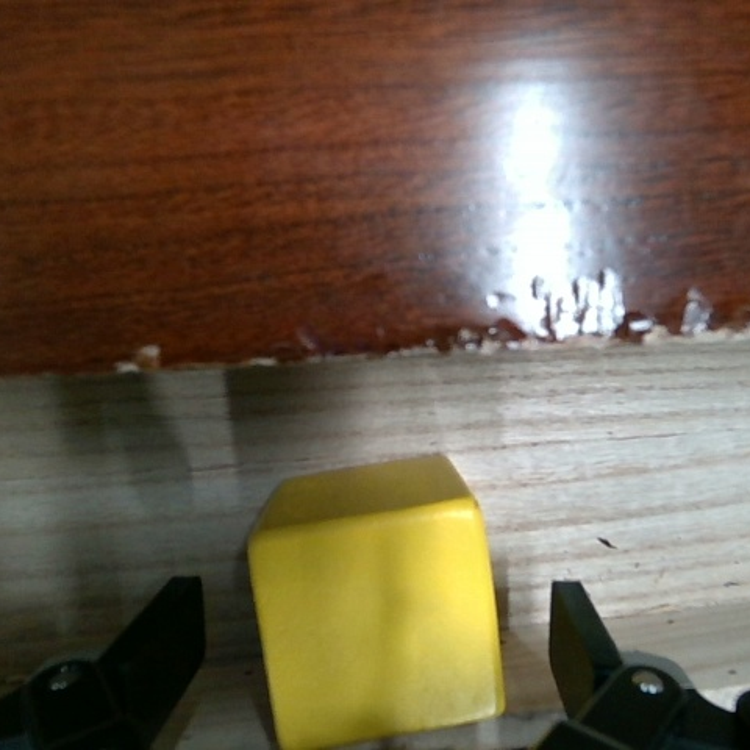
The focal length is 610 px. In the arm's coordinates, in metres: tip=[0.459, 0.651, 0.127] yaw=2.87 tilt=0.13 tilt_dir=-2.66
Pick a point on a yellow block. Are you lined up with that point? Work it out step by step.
Yellow block: at (372, 569)
Spot straight below the gripper: (382, 597)
Error right in the image ≈ -0.003 m
Error up in the image ≈ 0.021 m
Image right, in the arm's axes = (cos(yaw), sin(yaw)) = (cos(2.87), sin(2.87)) = (-0.963, 0.268)
Image up, in the arm's axes = (-sin(yaw), cos(yaw)) = (-0.268, -0.963)
Move = error right × image right + error up × image up = -0.003 × (-0.963, 0.268) + 0.021 × (-0.268, -0.963) = (-0.003, -0.021) m
Goal = tip + move = (0.459, 0.651) + (-0.003, -0.021) = (0.456, 0.630) m
Length of the move = √((-0.003)² + (-0.021)²) = 0.021 m
Lined up (within 0.02 m)? 0.021 ≥ 0.02, so no
